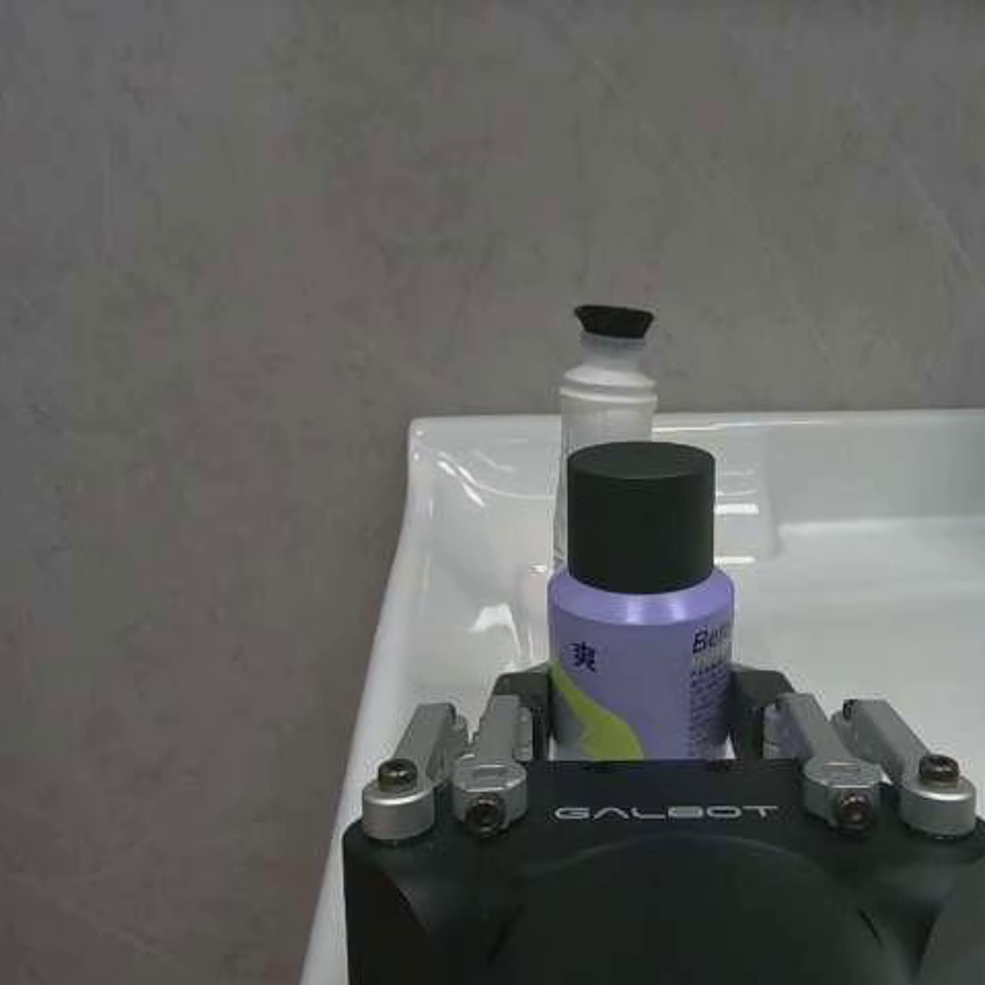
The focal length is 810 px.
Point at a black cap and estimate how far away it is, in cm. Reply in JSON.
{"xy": [601, 319], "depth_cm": 31.6}
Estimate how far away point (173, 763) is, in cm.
53.1
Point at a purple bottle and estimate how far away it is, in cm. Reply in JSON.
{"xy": [642, 605], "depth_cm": 19.7}
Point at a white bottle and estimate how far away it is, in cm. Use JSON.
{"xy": [605, 395], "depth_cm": 31.7}
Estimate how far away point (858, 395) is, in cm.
52.7
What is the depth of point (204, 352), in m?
0.456
